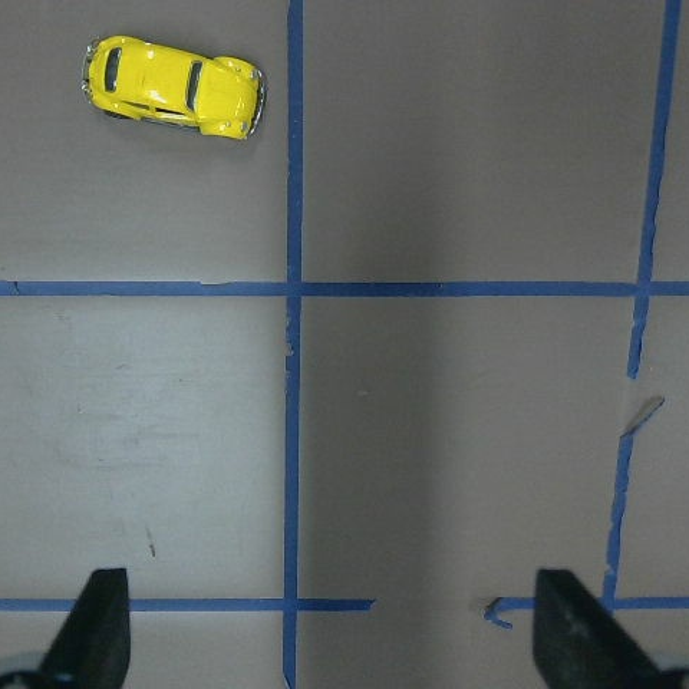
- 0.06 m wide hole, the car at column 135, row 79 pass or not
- yep
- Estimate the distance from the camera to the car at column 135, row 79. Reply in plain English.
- The camera is 0.409 m from the car at column 135, row 79.
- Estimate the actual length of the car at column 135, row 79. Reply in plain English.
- I'd guess 0.115 m.
